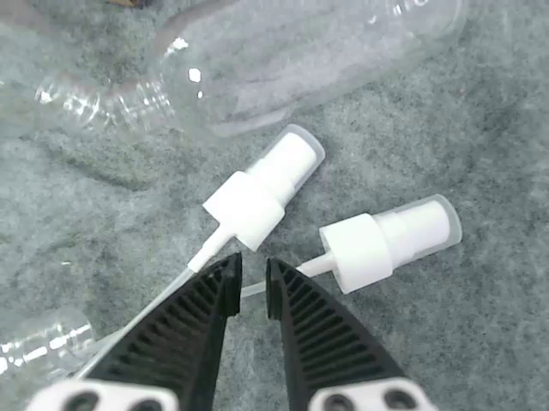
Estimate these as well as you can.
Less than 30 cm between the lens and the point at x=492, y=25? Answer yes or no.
Yes.
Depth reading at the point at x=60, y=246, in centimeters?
Roughly 14.0 cm.
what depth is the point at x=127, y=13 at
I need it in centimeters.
Roughly 15.0 cm.
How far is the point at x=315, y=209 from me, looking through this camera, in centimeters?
Roughly 14.2 cm.
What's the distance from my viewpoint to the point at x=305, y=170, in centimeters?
Roughly 13.5 cm.
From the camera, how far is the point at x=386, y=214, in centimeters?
Roughly 13.6 cm.
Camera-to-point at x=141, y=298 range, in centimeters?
Roughly 13.8 cm.
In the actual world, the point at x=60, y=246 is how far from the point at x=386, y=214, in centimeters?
Roughly 11.7 cm.
